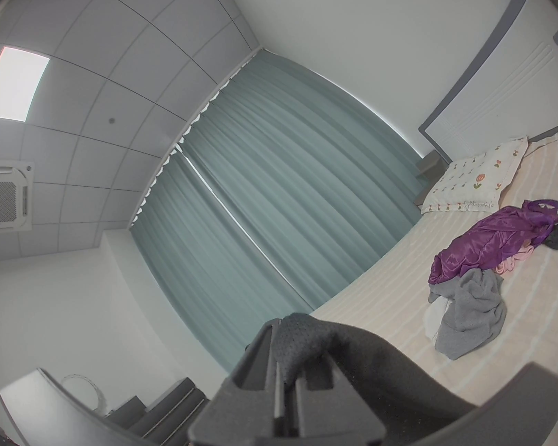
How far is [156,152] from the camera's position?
1958 mm

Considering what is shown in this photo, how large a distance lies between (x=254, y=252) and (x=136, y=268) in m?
1.901

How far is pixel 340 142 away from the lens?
1.495m

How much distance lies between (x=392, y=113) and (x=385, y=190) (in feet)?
2.161

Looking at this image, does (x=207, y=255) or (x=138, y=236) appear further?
(x=138, y=236)

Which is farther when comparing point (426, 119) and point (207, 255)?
point (207, 255)

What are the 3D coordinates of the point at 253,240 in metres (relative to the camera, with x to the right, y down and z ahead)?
(-0.255, 0.171, 1.743)

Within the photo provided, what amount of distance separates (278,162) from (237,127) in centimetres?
66.2

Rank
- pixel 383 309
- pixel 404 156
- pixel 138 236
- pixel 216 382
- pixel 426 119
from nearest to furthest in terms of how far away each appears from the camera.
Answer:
pixel 383 309 → pixel 426 119 → pixel 404 156 → pixel 216 382 → pixel 138 236

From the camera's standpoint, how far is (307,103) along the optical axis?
5.171 ft

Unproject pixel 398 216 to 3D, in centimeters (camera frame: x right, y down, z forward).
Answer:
(103.2, -6.5, 135.5)

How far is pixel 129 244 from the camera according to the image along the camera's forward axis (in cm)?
226.7

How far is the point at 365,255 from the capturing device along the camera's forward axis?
1.441m

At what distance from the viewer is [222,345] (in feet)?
6.267

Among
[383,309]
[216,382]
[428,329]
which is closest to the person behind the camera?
[428,329]

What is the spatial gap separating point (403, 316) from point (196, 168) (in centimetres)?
226.2

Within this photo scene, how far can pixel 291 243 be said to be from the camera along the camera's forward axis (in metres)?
1.632

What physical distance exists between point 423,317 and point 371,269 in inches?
28.55

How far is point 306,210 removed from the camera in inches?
62.64

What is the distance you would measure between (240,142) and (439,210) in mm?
1838

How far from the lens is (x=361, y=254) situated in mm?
1451

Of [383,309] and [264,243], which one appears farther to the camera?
[264,243]

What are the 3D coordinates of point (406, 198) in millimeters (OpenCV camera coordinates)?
(1103, -221, 1334)
